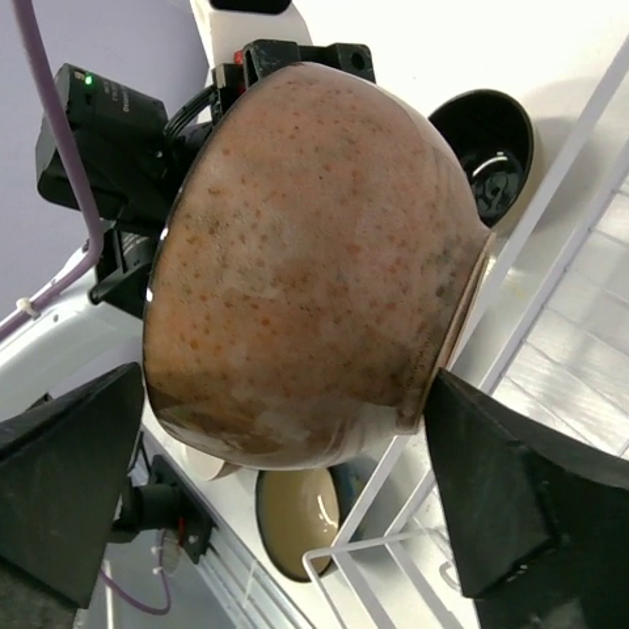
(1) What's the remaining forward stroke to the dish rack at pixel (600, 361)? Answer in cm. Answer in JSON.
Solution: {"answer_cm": 11.1}
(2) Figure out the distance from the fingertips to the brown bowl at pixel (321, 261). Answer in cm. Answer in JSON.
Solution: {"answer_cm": 4.8}
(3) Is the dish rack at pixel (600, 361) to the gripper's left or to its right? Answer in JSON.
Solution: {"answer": "right"}
